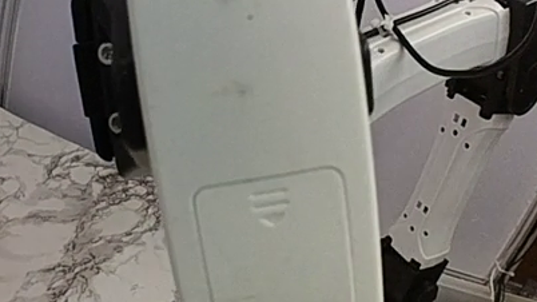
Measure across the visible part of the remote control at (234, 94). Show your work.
Actual size ≈ 3.3 cm
Endpoints: (142, 105), (364, 80)
Apparent size = √((364 − 142)² + (105 − 80)²) = 223 px
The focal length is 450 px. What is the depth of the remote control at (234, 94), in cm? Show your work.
Distance = focal length × actual size ÷ apparent size = 450 × 3.3 ÷ 223 = 6.7 cm
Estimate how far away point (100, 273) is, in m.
0.50
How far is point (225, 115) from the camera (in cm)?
6.3
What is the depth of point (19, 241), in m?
0.49
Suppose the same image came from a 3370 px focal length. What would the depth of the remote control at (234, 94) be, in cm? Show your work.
Distance = focal length × actual size ÷ apparent size = 3370 × 3.3 ÷ 223 = 49.9 cm
